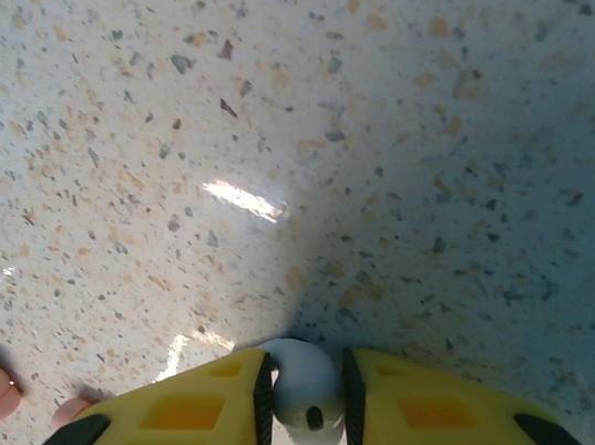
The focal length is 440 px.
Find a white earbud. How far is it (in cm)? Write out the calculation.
Pixel: (308, 394)
Edge pixels: (274, 402), (342, 386)
Size in pixels = √((342 - 274)² + (402 - 386)²) = 70 px
True size ≈ 1.3 cm
Depth = focal length · true size / size in pixels = 440 · 1.3 / 70 = 8.2 cm
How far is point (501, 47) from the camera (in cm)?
6.1
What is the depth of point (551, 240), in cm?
6.9
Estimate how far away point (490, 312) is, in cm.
7.7
